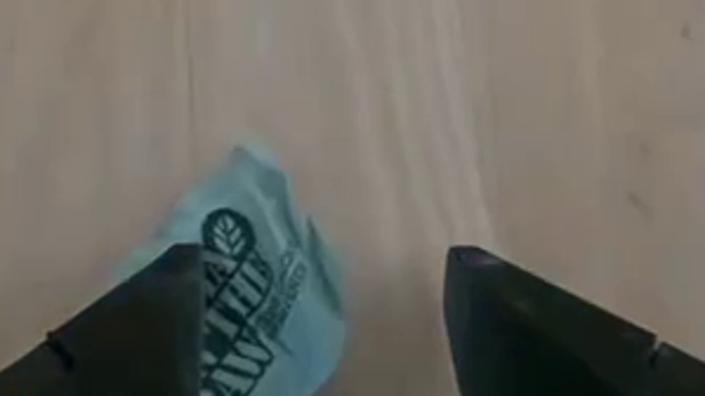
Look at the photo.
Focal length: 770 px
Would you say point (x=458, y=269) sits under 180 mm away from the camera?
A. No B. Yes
B
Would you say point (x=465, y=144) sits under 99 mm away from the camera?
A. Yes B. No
B
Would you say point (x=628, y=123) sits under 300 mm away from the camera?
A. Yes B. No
A
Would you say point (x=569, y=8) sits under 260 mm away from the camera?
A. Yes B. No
A
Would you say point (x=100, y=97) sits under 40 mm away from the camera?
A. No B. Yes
A
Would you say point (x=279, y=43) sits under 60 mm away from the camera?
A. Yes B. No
B
